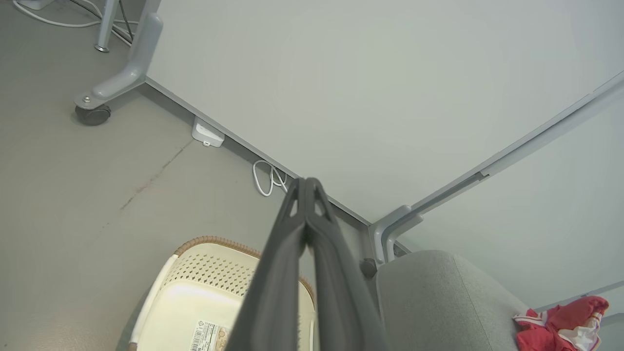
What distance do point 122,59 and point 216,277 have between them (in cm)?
73.6

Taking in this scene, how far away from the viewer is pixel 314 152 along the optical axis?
2.503 ft

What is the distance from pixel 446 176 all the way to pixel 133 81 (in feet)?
3.151

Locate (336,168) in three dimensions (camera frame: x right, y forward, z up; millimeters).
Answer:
(80, 798, 0)

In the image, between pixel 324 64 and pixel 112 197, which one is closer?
pixel 112 197

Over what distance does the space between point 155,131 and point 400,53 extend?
671 millimetres

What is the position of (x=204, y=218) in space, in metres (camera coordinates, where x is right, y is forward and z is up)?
(-0.268, 0.590, -0.125)

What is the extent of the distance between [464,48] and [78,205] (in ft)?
2.912

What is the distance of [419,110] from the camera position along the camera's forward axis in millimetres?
657

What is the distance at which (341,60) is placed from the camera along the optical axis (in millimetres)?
590

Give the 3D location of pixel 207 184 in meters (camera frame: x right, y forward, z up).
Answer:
(-0.288, 0.659, -0.045)

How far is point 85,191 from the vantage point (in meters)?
0.454

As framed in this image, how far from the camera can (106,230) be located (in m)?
0.441

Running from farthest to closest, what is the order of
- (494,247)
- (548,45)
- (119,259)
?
(494,247)
(548,45)
(119,259)

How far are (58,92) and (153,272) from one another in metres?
0.486

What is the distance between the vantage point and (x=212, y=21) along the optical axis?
21.78 inches

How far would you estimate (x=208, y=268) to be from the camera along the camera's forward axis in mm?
451

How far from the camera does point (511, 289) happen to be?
3.848 feet

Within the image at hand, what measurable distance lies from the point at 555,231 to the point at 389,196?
27.36 inches

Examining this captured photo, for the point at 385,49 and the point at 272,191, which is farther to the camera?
the point at 272,191

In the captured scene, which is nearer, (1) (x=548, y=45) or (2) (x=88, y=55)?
(1) (x=548, y=45)

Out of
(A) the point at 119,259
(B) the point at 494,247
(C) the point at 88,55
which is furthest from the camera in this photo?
(B) the point at 494,247

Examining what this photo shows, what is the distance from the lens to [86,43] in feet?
2.196
